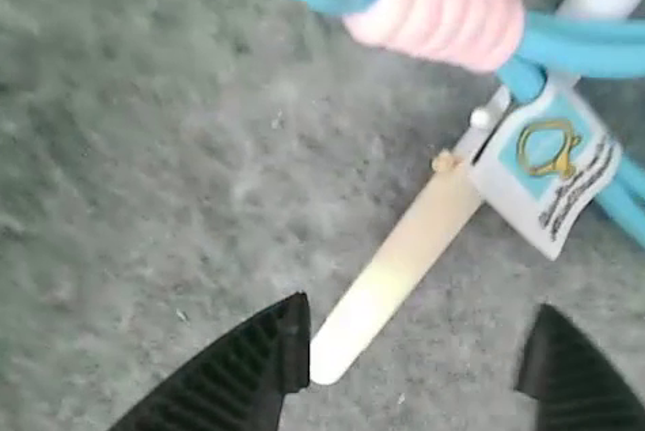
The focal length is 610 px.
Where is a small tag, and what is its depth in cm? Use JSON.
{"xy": [550, 157], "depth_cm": 12.4}
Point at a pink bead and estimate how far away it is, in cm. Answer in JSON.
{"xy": [441, 11], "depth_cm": 9.1}
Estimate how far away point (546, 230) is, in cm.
13.0
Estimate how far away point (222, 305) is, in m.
0.156
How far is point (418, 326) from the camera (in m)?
0.158
